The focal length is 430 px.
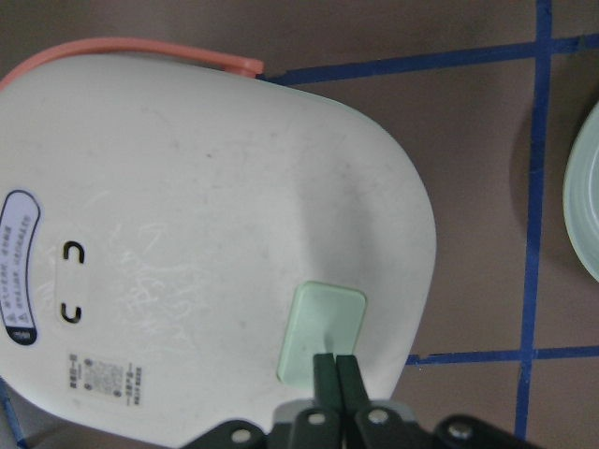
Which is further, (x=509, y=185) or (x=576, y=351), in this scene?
(x=576, y=351)

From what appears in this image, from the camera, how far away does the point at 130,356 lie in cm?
16.5

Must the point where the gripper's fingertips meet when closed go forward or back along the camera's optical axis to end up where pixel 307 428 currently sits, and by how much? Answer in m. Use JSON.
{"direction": "back", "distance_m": 0.051}

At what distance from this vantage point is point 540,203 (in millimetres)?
318

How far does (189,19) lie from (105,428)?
0.258 meters

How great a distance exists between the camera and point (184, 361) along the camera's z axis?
0.164 m

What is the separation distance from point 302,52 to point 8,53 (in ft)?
0.717

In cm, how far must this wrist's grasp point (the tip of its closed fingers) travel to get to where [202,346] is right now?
5.1

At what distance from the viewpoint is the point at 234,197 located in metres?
0.146

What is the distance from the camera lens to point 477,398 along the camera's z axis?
37.2 cm

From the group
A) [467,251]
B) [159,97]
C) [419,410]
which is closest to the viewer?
[159,97]

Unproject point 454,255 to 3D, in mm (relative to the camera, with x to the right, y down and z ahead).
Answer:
(116, 27, 335)

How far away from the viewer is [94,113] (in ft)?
0.475

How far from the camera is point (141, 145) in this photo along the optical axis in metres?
0.145

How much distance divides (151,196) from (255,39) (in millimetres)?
194

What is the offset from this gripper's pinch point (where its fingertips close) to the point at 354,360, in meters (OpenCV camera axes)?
(0.006, -0.011, -0.008)

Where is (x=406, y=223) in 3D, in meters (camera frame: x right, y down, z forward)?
(0.035, 0.001, 0.151)

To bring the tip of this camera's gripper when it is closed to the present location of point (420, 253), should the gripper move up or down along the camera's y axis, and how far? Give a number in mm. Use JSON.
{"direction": "up", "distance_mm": 48}

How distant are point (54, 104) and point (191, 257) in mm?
69

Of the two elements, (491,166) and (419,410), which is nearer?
(491,166)

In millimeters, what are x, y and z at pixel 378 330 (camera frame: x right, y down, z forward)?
(27, 40, 160)

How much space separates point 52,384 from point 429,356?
284 millimetres

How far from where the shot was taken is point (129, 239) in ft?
0.498

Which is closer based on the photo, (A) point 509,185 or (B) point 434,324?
(A) point 509,185

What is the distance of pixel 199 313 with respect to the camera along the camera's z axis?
158 mm

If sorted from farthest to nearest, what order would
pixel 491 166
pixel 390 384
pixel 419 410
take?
pixel 419 410 → pixel 491 166 → pixel 390 384

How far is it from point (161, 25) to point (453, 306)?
0.305m
